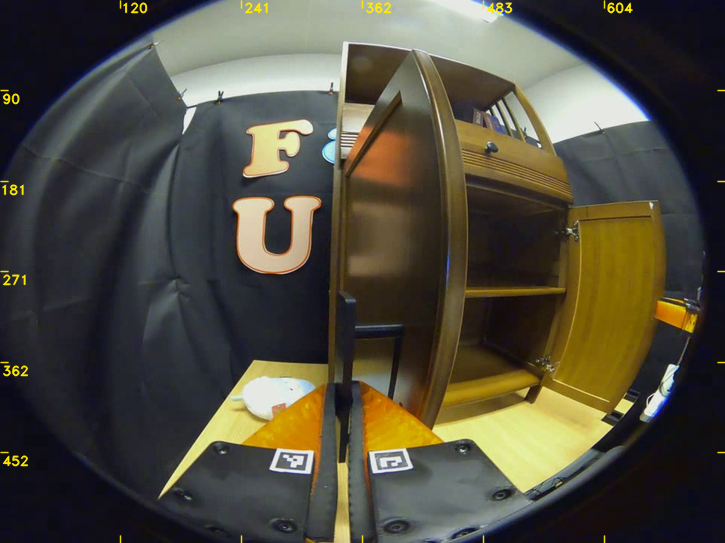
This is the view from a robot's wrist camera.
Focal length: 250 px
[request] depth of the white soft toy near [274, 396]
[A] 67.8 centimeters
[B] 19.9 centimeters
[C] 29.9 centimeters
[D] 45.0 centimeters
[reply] D
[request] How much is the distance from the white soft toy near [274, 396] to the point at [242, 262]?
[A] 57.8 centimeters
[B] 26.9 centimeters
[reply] A
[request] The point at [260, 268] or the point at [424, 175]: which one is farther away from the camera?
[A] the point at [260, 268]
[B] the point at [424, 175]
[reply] A
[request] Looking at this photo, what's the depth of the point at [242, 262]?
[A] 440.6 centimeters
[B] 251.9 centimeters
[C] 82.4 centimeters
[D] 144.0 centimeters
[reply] C
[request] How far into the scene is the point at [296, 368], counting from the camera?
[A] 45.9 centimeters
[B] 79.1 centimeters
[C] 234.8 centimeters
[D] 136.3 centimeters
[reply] B
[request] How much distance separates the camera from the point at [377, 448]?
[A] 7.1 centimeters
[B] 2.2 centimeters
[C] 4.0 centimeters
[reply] A
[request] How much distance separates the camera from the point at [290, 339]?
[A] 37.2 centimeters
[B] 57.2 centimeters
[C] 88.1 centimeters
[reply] C
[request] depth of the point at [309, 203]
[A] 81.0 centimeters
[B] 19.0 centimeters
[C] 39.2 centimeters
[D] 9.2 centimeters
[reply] A
